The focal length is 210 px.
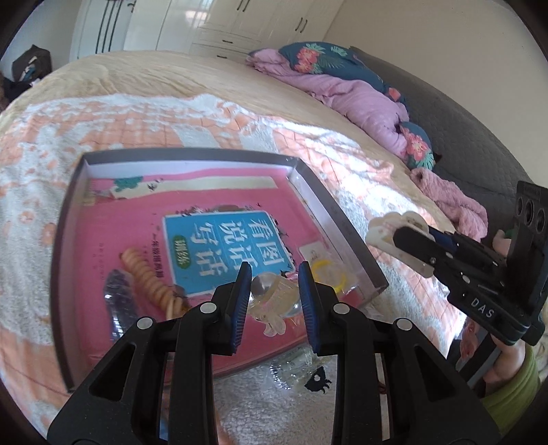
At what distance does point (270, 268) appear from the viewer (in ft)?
0.677

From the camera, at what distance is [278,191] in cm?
29.8

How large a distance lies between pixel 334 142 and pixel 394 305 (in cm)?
47.3

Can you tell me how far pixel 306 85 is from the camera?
1128 millimetres

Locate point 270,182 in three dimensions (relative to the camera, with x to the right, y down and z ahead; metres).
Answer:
(-0.005, -0.053, 0.304)

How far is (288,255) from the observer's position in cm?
22.7

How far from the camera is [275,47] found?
197.5cm

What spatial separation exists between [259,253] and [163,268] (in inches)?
3.77

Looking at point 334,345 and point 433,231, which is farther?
point 433,231

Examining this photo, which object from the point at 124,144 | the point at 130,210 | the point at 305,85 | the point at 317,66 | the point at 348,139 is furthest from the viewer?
the point at 305,85

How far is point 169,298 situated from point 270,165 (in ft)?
0.753

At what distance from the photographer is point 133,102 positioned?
32.2cm

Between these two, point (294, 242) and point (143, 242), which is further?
point (294, 242)

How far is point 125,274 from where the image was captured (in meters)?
0.117

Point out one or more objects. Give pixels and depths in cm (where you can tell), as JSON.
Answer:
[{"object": "bagged yellow ring", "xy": [328, 274]}, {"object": "pink book", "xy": [219, 212], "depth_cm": 22.3}, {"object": "orange spiral hair tie", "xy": [150, 277]}]

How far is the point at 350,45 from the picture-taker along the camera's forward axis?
176.2 centimetres

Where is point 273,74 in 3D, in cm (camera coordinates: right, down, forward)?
(-0.1, -98.6, 120.5)

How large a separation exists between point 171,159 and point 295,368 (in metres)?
0.248
